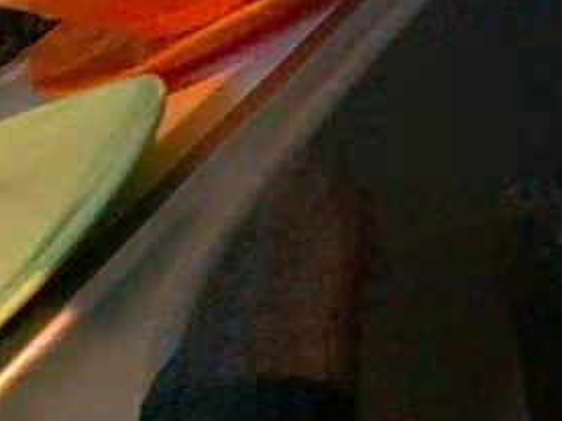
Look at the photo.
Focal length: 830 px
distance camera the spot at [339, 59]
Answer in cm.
29.1 cm
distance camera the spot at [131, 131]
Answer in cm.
27.6 cm
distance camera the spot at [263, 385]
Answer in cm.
6.5 cm
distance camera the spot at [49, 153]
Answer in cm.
32.1 cm
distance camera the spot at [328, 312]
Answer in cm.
7.2 cm
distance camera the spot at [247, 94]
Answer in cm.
30.0 cm
